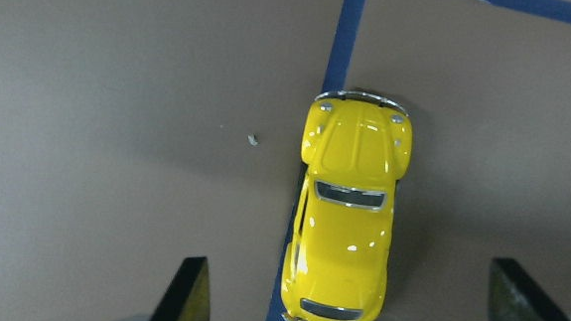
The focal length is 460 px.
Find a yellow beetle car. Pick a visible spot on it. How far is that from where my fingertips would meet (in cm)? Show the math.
Where the fingertips would meet: pixel (346, 268), depth ≈ 16.0 cm
Yellow beetle car: pixel (357, 141), depth ≈ 19.2 cm
Forward = object depth − fingertip depth = 19.2 − 16.0 = 3.2 cm
Right of the fingertips ≈ 0.7 cm
Down from the fingertips ≈ -4.1 cm
Straight-line distance = √(forward² + right² + down²) = √(3.2² + 0.7² + (-4.1)²) = 5.2 cm
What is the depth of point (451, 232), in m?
0.220
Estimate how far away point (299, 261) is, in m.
0.188
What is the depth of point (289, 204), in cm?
22.4
